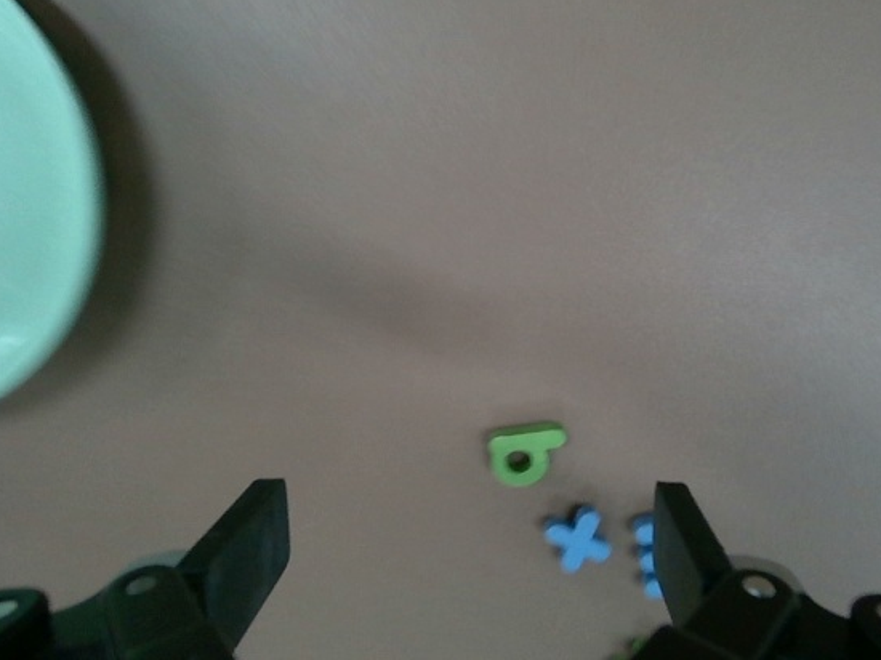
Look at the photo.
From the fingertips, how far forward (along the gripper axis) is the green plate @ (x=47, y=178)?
0.093 m
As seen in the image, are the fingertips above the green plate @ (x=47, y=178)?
No
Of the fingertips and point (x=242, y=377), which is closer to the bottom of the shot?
The fingertips
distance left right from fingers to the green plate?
Left: 0.177 m
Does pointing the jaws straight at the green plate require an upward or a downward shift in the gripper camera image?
Up
